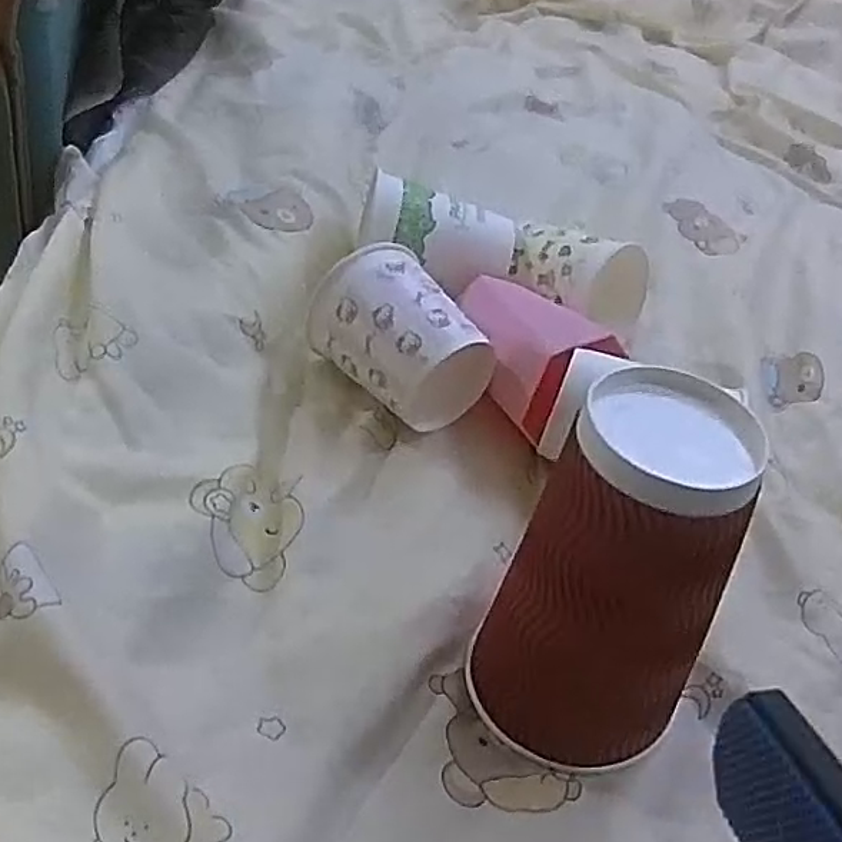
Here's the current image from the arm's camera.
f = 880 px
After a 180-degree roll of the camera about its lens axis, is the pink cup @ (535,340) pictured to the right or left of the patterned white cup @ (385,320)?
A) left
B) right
A
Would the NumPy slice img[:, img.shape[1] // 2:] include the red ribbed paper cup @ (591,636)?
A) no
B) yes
B
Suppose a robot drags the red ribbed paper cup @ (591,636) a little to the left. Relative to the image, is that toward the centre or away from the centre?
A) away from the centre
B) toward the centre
B
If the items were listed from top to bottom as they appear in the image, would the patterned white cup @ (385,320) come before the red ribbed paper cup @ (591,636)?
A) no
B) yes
B
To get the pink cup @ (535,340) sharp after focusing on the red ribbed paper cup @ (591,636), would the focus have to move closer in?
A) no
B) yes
A
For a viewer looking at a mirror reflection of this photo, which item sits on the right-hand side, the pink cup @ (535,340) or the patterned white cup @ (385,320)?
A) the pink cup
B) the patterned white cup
B
